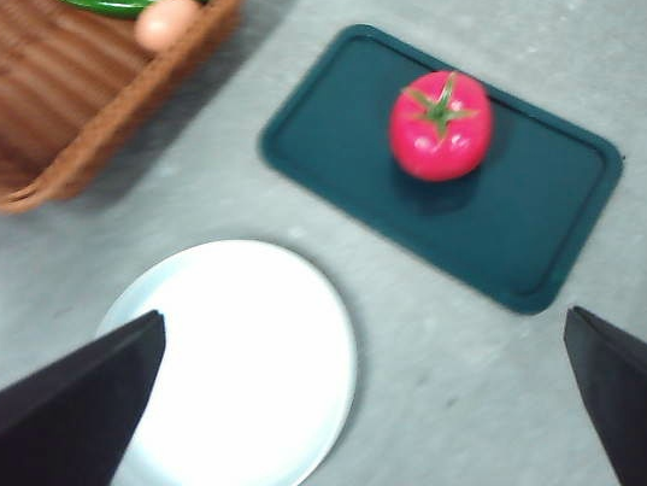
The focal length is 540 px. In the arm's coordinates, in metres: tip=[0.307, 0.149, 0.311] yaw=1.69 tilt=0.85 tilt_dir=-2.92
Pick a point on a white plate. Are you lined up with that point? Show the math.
White plate: at (252, 396)
Spot straight below the gripper: (409, 424)
Gap right in the picture ≈ -0.110 m
Gap up in the picture ≈ 0.017 m
Picture right, in the arm's axes = (cos(yaw), sin(yaw)) = (cos(1.69), sin(1.69)) = (-0.119, 0.993)
Picture up, in the arm's axes = (-sin(yaw), cos(yaw)) = (-0.993, -0.119)
Move = gap right × picture right + gap up × picture up = -0.110 × (-0.119, 0.993) + 0.017 × (-0.993, -0.119) = (-0.004, -0.111) m
New position = tip + move = (0.307, 0.149) + (-0.004, -0.111) = (0.303, 0.038) m
Length of the move = √((-0.004)² + (-0.111)²) = 0.111 m
Lined up (within 0.02 m)? 0.111 ≥ 0.02, so no
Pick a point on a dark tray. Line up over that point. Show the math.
Dark tray: at (506, 227)
Spot straight below the gripper: (409, 424)
Gap right in the picture ≈ 0.079 m
Gap up in the picture ≈ 0.140 m
Picture right, in the arm's axes = (cos(yaw), sin(yaw)) = (cos(1.69), sin(1.69)) = (-0.119, 0.993)
Picture up, in the arm's axes = (-sin(yaw), cos(yaw)) = (-0.993, -0.119)
Move = gap right × picture right + gap up × picture up = 0.079 × (-0.119, 0.993) + 0.140 × (-0.993, -0.119) = (-0.148, 0.062) m
New position = tip + move = (0.307, 0.149) + (-0.148, 0.062) = (0.159, 0.211) m
Length of the move = √((-0.148)² + 0.062²) = 0.160 m
Already lined up (within 0.02 m)? 0.160 ≥ 0.02, so no
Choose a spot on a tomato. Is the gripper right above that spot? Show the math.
Tomato: at (442, 121)
Spot straight below the gripper: (409, 424)
Gap right in the picture ≈ 0.031 m
Gap up in the picture ≈ 0.192 m
Picture right, in the arm's axes = (cos(yaw), sin(yaw)) = (cos(1.69), sin(1.69)) = (-0.119, 0.993)
Picture up, in the arm's axes = (-sin(yaw), cos(yaw)) = (-0.993, -0.119)
Move = gap right × picture right + gap up × picture up = 0.031 × (-0.119, 0.993) + 0.192 × (-0.993, -0.119) = (-0.194, 0.008) m
New position = tip + move = (0.307, 0.149) + (-0.194, 0.008) = (0.113, 0.157) m
Length of the move = √((-0.194)² + 0.008²) = 0.194 m
Lined up (within 0.02 m)? 0.194 ≥ 0.02, so no
